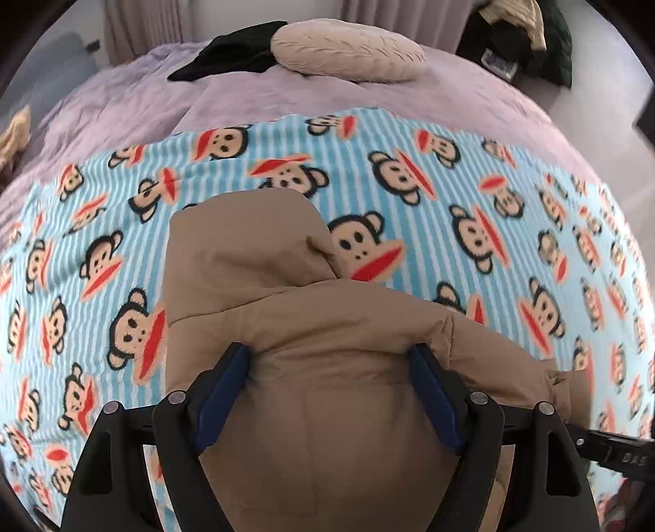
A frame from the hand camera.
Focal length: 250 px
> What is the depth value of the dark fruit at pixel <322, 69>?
I don't see the dark fruit anywhere in the frame.
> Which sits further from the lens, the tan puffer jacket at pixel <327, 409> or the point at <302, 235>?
The point at <302, 235>
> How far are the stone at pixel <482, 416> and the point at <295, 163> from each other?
I can't find the stone in this picture.
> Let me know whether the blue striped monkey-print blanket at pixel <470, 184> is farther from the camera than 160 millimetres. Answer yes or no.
Yes
